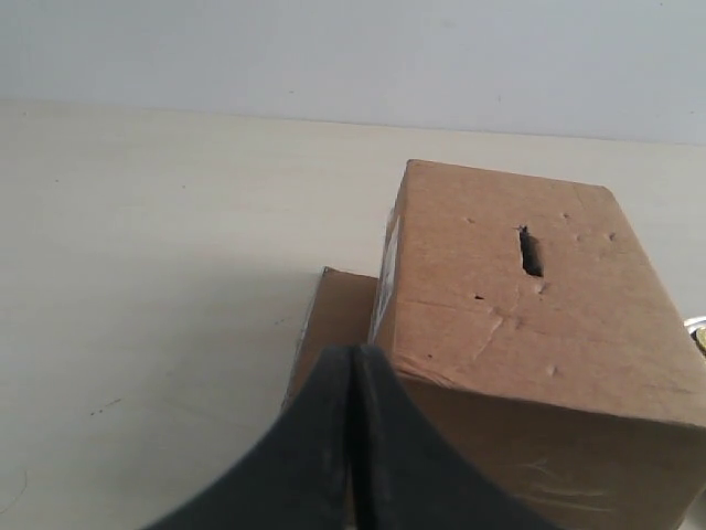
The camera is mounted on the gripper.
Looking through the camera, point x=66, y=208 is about 47cm away.
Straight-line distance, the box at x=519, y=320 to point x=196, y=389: 19cm.
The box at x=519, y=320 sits 24cm from the camera.
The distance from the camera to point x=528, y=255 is 28cm.
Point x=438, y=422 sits 22cm from the camera.
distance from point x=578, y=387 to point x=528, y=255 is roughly 9cm
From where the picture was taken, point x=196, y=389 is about 33cm away.
